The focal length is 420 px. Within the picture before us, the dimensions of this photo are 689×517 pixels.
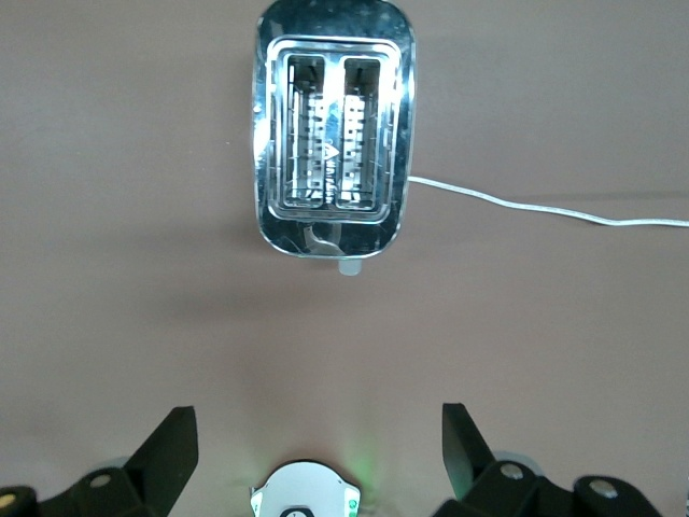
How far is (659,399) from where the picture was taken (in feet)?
2.22

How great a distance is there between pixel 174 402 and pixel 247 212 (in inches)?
13.24

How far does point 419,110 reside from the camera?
1.830ft

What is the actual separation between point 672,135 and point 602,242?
6.63 inches

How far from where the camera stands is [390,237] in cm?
42.2

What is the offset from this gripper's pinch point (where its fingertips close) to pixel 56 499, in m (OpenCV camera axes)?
(-0.064, 0.002, -0.058)

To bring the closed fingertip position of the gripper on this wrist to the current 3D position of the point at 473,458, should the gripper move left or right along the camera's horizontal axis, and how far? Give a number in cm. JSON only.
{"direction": "right", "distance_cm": 4.6}

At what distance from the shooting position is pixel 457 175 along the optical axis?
581 mm

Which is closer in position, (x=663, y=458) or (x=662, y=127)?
(x=662, y=127)

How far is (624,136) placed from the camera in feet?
1.86

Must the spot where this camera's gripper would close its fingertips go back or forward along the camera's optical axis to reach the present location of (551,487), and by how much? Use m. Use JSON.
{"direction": "back", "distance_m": 0.057}

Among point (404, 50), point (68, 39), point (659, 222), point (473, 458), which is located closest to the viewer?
point (473, 458)

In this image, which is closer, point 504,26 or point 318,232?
point 318,232

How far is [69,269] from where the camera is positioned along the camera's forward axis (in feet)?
2.00

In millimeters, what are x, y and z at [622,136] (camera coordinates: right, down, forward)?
(380, -171, 568)

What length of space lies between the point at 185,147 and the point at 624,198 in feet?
2.04

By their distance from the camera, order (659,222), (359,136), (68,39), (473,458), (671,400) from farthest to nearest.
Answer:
(671,400) > (659,222) > (68,39) > (359,136) > (473,458)

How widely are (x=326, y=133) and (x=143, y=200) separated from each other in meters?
0.33

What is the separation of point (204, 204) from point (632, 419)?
0.77 meters

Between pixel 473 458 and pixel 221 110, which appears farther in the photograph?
pixel 221 110

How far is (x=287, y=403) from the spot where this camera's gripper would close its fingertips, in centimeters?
54.3

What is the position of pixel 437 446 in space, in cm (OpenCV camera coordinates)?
(15.2, 31.3, 69.7)

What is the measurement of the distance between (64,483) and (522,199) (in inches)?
34.56

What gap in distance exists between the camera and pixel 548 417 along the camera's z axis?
0.68 meters

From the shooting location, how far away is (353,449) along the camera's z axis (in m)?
0.70

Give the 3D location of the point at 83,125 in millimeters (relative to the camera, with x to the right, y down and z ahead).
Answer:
(-357, -183, 559)

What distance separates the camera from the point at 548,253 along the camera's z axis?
2.004ft
